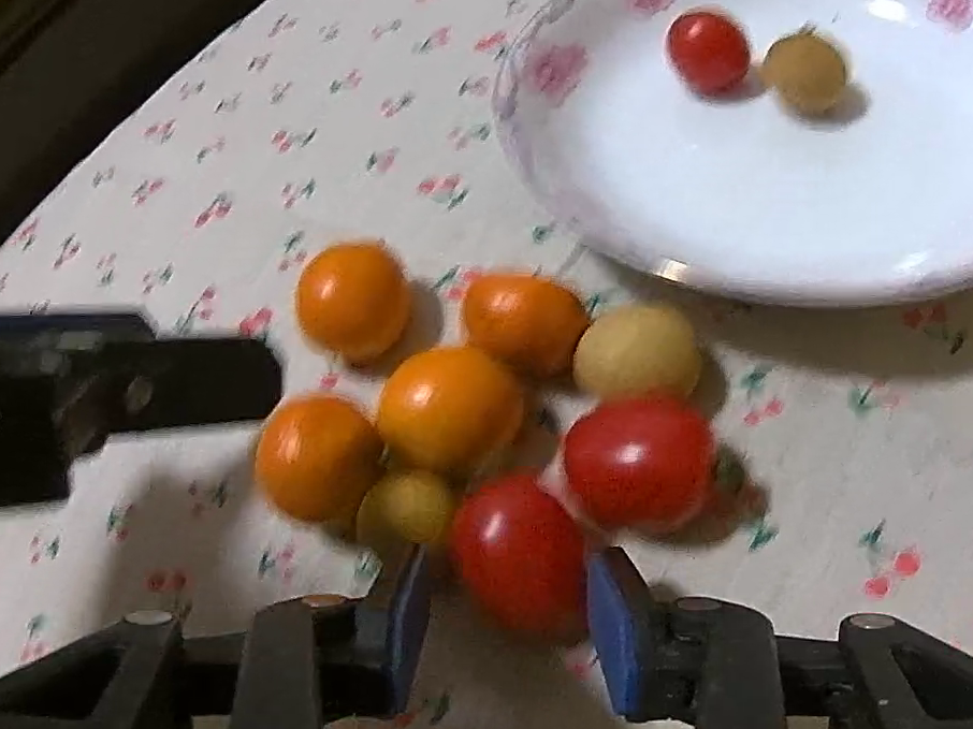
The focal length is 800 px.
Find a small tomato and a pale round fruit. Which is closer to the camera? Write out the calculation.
Small tomato: pixel (708, 49), depth ≈ 23.9 cm
Pale round fruit: pixel (638, 350), depth ≈ 19.0 cm
Compare the depths: 19.0 < 23.9
Closer: pale round fruit
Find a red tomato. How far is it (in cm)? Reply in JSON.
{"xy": [520, 552], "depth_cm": 14.5}
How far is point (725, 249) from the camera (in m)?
0.218
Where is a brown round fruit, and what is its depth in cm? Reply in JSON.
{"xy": [804, 71], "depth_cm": 22.6}
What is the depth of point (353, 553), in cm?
20.4
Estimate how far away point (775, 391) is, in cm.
19.8
